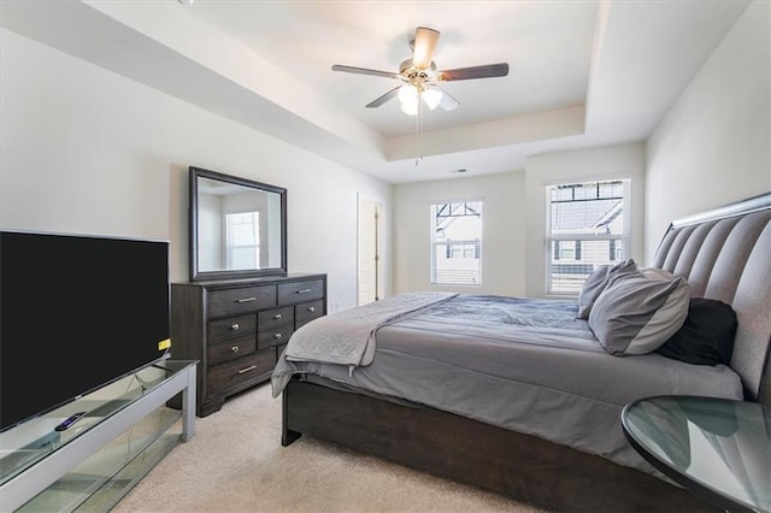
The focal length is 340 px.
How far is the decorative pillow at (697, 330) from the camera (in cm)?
135.2
